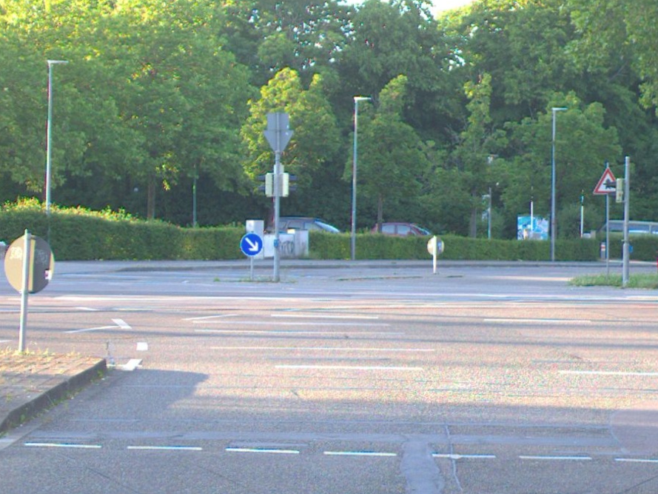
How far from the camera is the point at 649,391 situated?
24254mm

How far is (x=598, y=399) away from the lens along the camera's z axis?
23.1 metres

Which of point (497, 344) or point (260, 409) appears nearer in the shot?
point (260, 409)

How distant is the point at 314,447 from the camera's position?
17828 millimetres

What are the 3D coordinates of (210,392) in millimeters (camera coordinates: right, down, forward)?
(-1045, 1282, 22473)

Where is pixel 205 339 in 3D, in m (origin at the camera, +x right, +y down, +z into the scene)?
(-1.46, 1.09, 30.11)

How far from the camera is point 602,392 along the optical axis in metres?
23.8

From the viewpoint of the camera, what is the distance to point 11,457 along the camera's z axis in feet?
53.8

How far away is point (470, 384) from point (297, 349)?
493 cm

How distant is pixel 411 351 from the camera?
2897 cm

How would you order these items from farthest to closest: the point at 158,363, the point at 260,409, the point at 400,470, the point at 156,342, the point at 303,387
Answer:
the point at 156,342 > the point at 158,363 > the point at 303,387 > the point at 260,409 > the point at 400,470

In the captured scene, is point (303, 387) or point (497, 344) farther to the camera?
point (497, 344)

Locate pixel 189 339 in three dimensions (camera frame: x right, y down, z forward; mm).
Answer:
(-1654, 1088, 30087)

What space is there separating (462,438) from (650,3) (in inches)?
2082

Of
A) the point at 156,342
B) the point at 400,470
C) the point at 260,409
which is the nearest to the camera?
the point at 400,470

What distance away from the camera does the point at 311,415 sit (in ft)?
66.4

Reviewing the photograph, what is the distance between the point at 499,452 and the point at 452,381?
6.87 m

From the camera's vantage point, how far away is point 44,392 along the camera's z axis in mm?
20296

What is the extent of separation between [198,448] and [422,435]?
208 centimetres

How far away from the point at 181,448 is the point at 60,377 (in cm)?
488

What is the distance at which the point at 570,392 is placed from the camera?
23.7 meters

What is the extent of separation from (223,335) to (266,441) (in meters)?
13.2
